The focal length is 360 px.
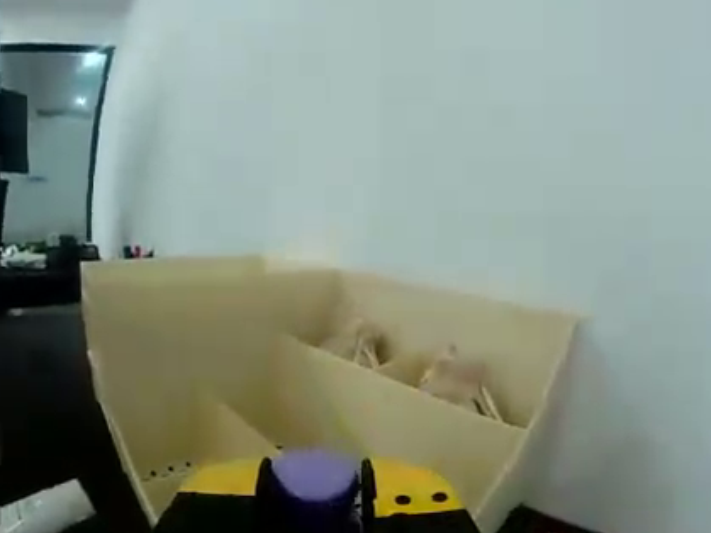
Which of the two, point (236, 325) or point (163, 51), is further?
point (163, 51)

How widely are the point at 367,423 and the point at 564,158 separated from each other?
208 mm

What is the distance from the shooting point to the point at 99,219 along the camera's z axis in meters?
1.676

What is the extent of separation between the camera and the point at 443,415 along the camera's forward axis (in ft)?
0.565

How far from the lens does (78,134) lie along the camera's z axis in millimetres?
1888

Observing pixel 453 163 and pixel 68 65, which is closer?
pixel 453 163

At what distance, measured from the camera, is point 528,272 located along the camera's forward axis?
0.220 metres

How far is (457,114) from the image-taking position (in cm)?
25.0

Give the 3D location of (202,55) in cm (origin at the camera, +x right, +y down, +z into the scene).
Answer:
(-29.6, -43.8, 59.1)

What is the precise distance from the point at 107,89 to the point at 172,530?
2.809 meters

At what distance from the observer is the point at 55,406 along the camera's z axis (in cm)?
24.9

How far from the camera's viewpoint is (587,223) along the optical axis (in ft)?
0.624

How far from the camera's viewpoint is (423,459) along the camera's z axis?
16.9 centimetres

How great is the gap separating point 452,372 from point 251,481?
147 millimetres

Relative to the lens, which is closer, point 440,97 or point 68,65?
point 440,97

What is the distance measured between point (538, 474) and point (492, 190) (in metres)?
0.206

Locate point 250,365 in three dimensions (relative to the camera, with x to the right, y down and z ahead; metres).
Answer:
(-0.082, 0.078, 0.267)

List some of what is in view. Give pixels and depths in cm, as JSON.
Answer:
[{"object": "purple cap", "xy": [311, 481], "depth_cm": 8.5}]
